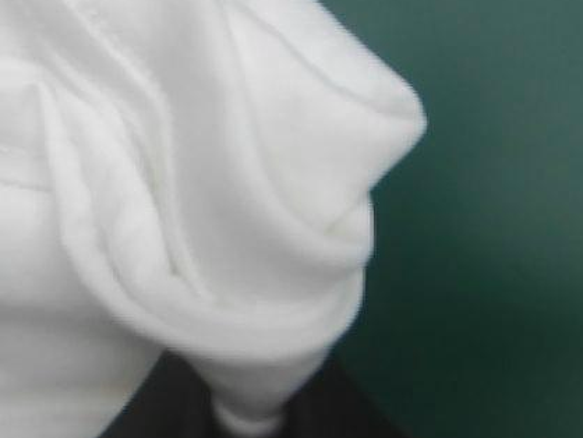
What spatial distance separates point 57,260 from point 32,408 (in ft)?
0.10

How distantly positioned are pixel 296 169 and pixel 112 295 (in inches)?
1.22

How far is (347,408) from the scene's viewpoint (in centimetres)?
8.8

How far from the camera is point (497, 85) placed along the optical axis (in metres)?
0.13

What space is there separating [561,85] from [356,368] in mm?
66

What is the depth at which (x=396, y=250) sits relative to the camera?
13.7cm

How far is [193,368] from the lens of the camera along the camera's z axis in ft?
0.32

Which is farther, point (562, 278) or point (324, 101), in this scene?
point (562, 278)

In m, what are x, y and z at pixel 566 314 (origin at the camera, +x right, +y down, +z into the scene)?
(0.051, 0.018, 0.135)

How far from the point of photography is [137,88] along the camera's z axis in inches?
3.69

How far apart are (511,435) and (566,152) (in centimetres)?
5.5

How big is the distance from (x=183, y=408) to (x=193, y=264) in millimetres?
19

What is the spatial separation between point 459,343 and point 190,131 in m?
0.07

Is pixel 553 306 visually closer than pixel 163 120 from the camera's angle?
No

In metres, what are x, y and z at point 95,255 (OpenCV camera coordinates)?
(-0.027, 0.005, 0.093)

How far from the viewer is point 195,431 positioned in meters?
0.08

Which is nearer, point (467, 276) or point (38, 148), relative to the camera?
point (38, 148)

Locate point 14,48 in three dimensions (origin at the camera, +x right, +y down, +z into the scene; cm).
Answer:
(-3.9, -2.4, 9.4)

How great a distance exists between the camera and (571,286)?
5.29 inches

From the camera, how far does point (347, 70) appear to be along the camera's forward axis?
10.4 centimetres

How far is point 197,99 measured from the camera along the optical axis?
9.1 centimetres
